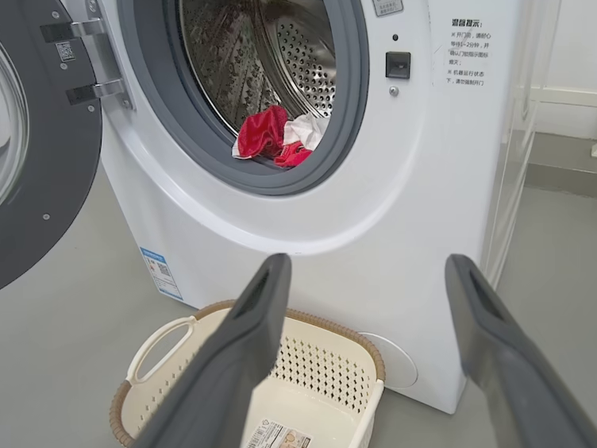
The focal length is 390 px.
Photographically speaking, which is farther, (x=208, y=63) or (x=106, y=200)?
(x=106, y=200)

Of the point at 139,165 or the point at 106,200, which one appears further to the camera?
the point at 106,200

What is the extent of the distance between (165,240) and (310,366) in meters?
0.311

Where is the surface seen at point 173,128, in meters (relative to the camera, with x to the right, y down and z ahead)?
(-0.166, -0.128, 0.543)

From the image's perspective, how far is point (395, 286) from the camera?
44.1 centimetres

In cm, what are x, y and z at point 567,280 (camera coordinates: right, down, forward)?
(51.6, 11.3, 69.6)

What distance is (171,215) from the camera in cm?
62.5

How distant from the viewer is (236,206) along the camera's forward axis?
55.6 cm

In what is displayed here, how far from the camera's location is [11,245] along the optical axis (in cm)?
50.8

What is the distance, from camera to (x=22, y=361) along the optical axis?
0.743 metres

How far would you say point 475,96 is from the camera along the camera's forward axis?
0.285 m

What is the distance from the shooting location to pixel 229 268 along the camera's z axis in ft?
2.022

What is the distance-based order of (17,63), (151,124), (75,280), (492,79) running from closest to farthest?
(492,79) < (17,63) < (151,124) < (75,280)

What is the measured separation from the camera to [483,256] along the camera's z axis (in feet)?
1.202

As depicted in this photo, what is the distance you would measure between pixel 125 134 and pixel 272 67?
0.243 m

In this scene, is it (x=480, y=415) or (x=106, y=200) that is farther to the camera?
(x=106, y=200)

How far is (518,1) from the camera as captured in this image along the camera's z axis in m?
0.238

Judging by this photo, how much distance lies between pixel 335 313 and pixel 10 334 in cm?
65.1

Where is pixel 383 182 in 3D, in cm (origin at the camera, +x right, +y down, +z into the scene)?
(8.7, -4.2, 39.3)

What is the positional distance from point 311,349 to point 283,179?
0.814 ft

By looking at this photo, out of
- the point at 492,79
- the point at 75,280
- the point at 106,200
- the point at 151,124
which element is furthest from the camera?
the point at 106,200

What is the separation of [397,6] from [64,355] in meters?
0.766

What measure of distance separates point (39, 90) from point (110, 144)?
0.148 metres
